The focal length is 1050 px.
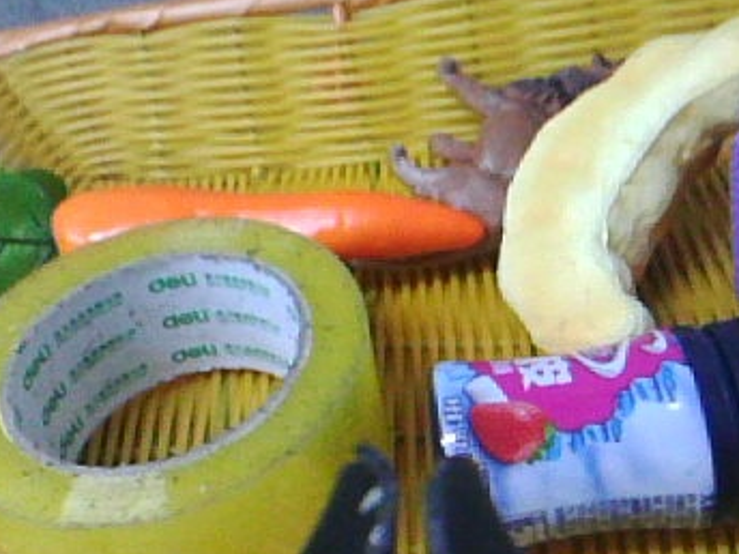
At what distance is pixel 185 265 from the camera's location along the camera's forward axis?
30.8cm

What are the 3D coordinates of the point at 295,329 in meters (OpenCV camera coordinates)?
(-0.021, 0.015, 0.296)

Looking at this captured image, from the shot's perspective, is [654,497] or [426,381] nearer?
[654,497]

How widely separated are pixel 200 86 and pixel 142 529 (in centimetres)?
22.2

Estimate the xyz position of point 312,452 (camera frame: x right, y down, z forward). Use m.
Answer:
(-0.013, 0.041, 0.246)

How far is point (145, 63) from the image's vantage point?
41.5 cm

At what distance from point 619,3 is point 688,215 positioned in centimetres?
8.8

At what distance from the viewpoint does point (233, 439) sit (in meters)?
0.25

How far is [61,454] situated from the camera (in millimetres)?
303

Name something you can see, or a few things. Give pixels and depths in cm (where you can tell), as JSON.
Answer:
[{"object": "orange carrot", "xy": [267, 209]}, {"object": "tape", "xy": [162, 424], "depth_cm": 32.5}, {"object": "small strawberry-labelled bottle", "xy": [615, 428], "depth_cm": 23.9}, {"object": "banana", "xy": [624, 177], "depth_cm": 30.8}]

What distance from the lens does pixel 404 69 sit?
15.84 inches

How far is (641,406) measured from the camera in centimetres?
24.0

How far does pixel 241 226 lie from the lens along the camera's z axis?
0.31 meters

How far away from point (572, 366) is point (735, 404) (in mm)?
38

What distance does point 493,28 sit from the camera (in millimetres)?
394

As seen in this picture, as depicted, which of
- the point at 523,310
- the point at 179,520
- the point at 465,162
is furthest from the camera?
the point at 465,162

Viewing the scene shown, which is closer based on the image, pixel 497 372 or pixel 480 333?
pixel 497 372

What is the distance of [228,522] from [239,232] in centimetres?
9.8
